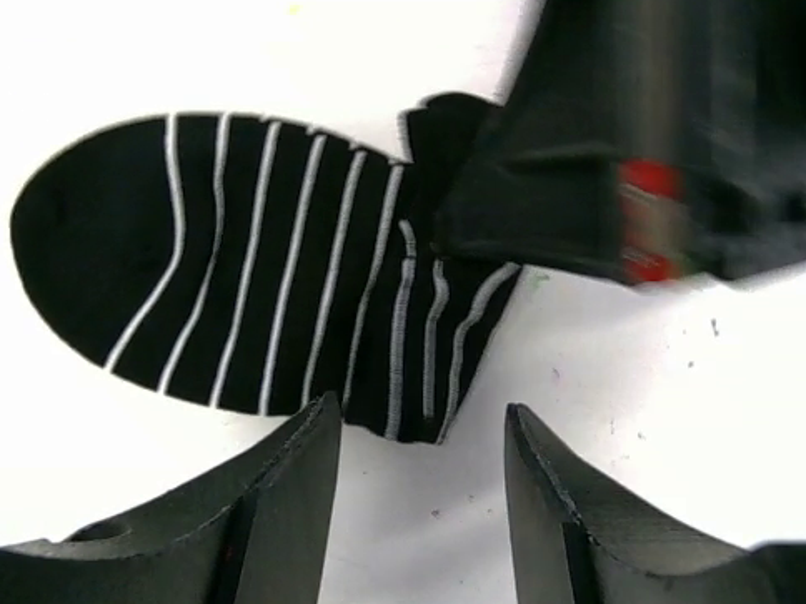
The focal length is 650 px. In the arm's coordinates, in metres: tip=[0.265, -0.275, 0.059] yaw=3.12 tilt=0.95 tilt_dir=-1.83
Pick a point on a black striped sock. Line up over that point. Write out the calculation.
Black striped sock: at (240, 263)
Going straight down, the gripper lands at: (383, 403)
Offset right in the picture: about -0.041 m
Offset up in the picture: about 0.039 m
Picture right, in the arm's axes = (cos(yaw), sin(yaw)) = (cos(3.12), sin(3.12)) = (-1.000, 0.022)
Picture up, in the arm's axes = (-sin(yaw), cos(yaw)) = (-0.022, -1.000)
Move = offset right * picture right + offset up * picture up = -0.041 * (-1.000, 0.022) + 0.039 * (-0.022, -1.000) = (0.040, -0.040) m
Goal = tip + move = (0.265, -0.275) + (0.040, -0.040) = (0.305, -0.315) m
Length of the move = sqrt(0.040^2 + (-0.040)^2) = 0.057 m
Lined up already (within 0.02 m)? 0.057 >= 0.02, so no
